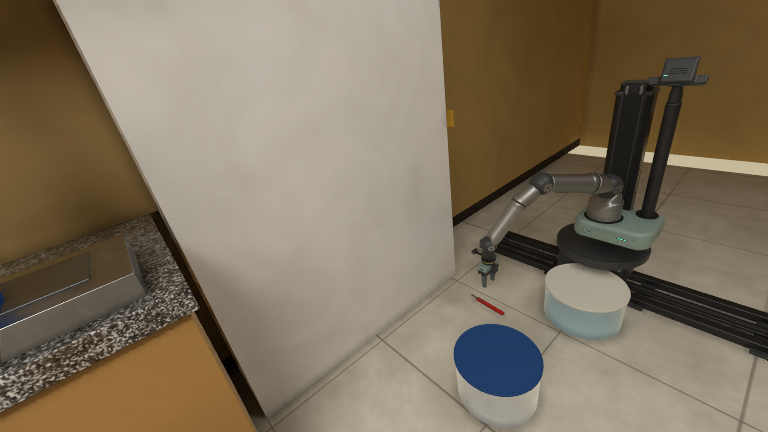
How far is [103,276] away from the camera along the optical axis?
654mm

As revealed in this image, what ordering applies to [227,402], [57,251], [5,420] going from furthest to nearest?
1. [57,251]
2. [227,402]
3. [5,420]

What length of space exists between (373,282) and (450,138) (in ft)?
3.91

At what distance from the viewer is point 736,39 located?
2.58 metres

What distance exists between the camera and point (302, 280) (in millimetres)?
1314

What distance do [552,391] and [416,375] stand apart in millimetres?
546

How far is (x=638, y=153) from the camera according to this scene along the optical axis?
153.7 cm

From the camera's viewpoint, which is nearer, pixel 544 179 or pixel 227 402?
pixel 227 402

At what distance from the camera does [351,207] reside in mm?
1379

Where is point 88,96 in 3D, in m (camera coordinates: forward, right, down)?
(0.946, -0.849, -0.343)

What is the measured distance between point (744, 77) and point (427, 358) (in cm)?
338.3

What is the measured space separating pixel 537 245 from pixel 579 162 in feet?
5.55

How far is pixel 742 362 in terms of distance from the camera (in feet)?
4.26

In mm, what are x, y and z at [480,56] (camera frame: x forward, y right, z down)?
(2232, 654, -1081)

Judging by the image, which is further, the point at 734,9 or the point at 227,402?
the point at 734,9

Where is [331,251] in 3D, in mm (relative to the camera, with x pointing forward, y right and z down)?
(1371, -219, 148)

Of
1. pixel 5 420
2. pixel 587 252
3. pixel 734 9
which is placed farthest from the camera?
pixel 734 9

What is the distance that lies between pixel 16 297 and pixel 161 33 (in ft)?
2.19

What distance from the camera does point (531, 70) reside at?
8.829 feet

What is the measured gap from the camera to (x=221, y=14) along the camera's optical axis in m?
0.91

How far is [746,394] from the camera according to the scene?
1.19 meters

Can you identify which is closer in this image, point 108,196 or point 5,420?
point 5,420

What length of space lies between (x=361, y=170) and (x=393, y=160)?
0.587 ft
